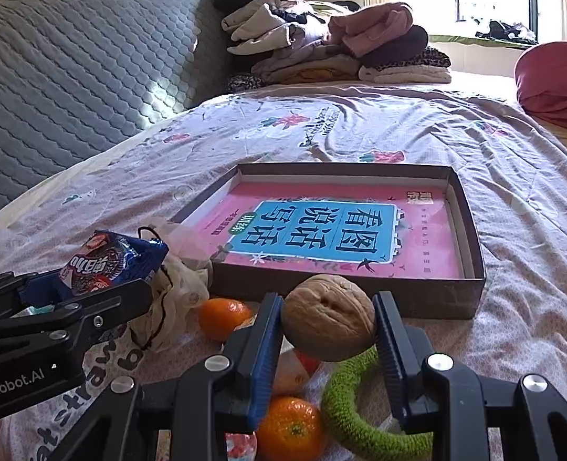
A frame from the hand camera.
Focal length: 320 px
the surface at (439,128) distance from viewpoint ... 57 cm
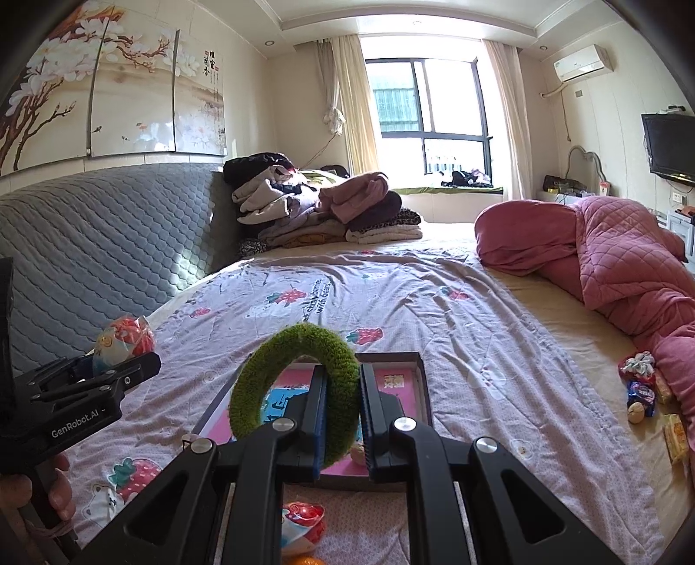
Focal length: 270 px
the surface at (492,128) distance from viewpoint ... 250 cm
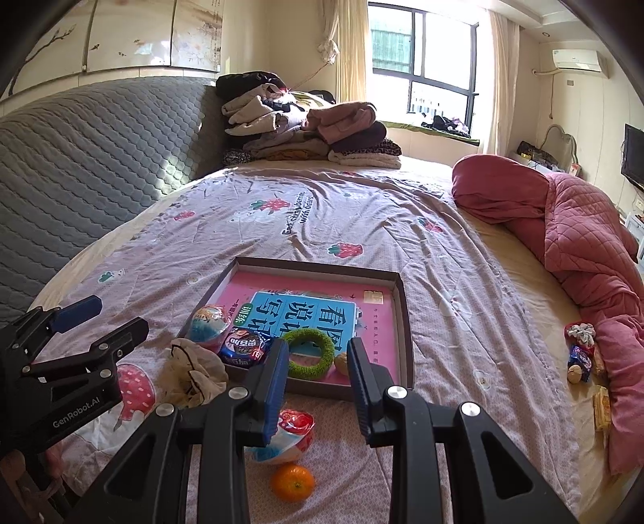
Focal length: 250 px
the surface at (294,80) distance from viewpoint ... 202 cm
